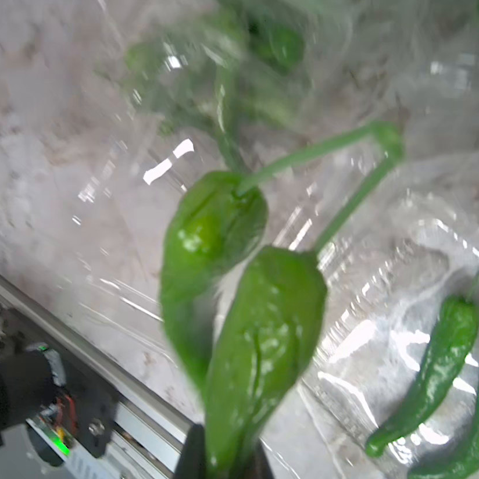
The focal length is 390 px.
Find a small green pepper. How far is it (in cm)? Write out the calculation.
Position in the image: (460, 316)
Endpoints: (394, 440), (471, 301)
Apparent size = sqrt((471 - 394)**2 + (440 - 301)**2) = 159 px
True size ~ 8.8 cm
Distance from the camera = focal length * true size / apparent size = 390 * 8.8 / 159 = 21.6 cm
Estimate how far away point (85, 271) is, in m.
0.40
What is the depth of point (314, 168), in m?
0.27
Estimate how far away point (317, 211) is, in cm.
26.8
